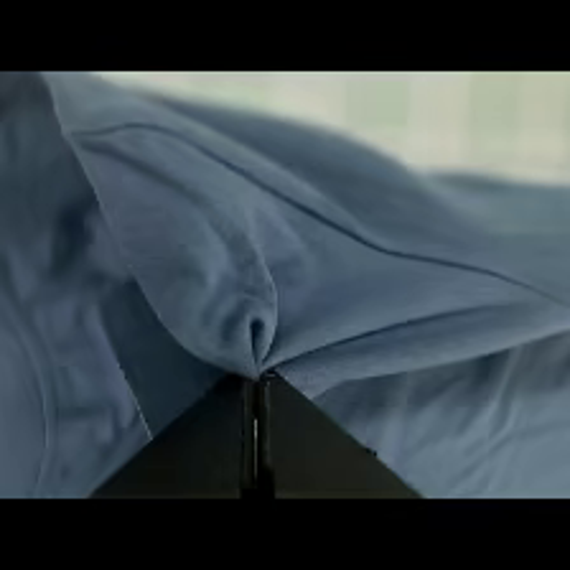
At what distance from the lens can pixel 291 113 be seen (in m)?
0.27

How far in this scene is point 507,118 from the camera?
12.89 inches

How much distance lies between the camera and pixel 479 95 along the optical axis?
315 mm

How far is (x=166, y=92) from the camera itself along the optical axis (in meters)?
0.25

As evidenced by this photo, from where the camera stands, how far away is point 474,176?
0.33 m

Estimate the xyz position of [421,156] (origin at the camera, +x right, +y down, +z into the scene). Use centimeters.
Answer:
(7.9, -7.0, 31.0)

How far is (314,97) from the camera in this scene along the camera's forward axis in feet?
0.91

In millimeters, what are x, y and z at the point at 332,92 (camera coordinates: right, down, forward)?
(30, -92, 279)

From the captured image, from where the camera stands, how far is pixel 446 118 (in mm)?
310

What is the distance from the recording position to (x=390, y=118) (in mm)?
296

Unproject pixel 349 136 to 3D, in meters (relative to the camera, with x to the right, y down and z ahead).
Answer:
(0.040, -0.075, 0.289)

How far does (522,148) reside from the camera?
1.109ft
